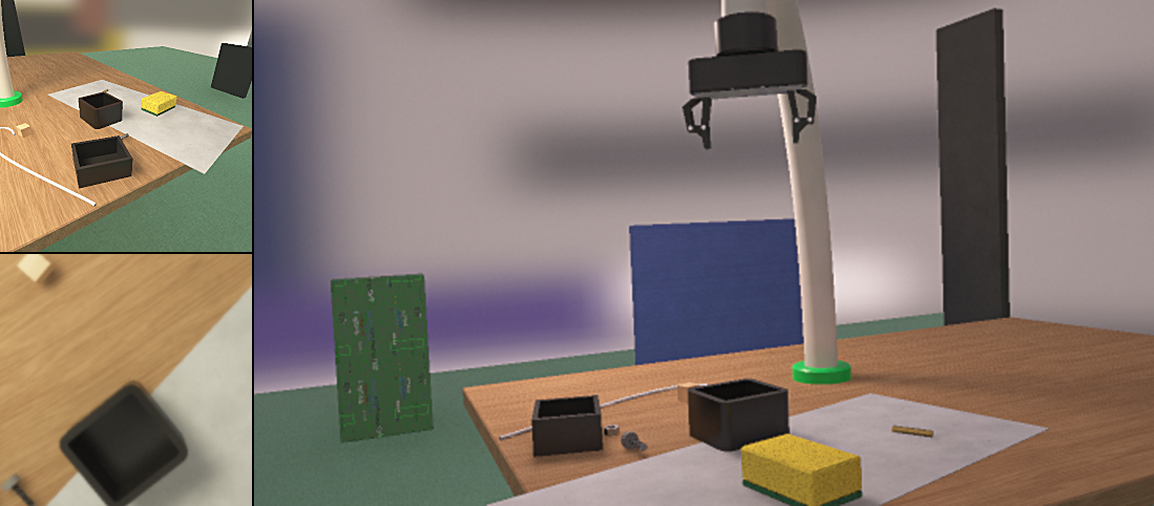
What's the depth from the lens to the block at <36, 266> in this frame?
~17.3 in.
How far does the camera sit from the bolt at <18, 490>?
~18.4 in.
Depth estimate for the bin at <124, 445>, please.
~18.4 in.
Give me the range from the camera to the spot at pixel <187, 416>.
~18.3 in.
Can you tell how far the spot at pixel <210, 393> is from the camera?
~18.1 in.
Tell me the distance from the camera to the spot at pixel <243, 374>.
~18.0 in.
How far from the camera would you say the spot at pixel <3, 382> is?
~18.6 in.
